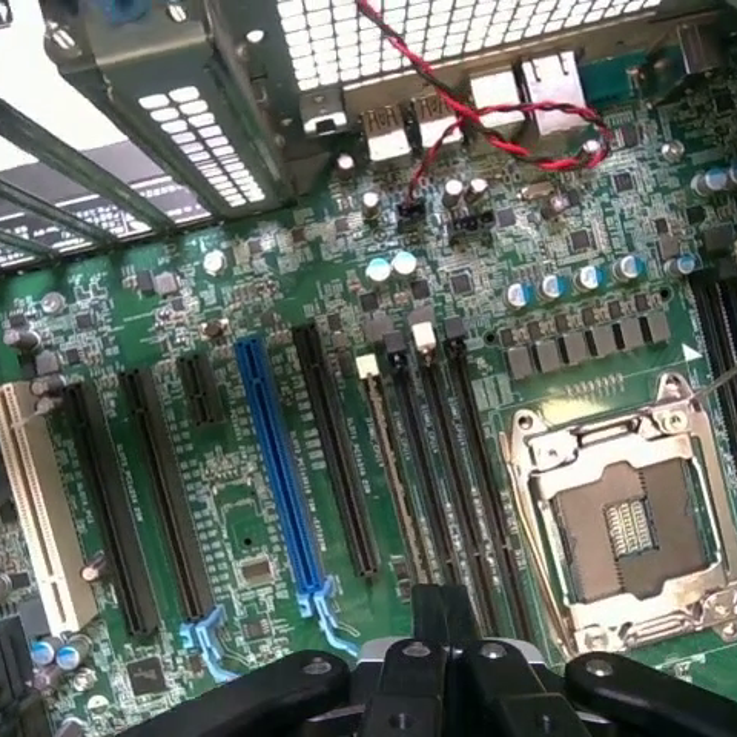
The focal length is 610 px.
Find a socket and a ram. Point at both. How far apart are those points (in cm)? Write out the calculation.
Socket: pixel (624, 521), depth ≈ 22.3 cm
Ram: pixel (390, 478), depth ≈ 21.6 cm
Difference across the image ≈ 8.8 cm
Depth difference = 22.3 - 21.6 = 0.7 cm
Straight-line distance = sqrt(difference across the image^2 + depth difference^2) = sqrt(8.8^2 + 0.7^2) = 8.8 cm
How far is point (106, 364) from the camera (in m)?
0.215
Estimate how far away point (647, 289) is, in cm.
22.2
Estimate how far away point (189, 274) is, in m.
0.216
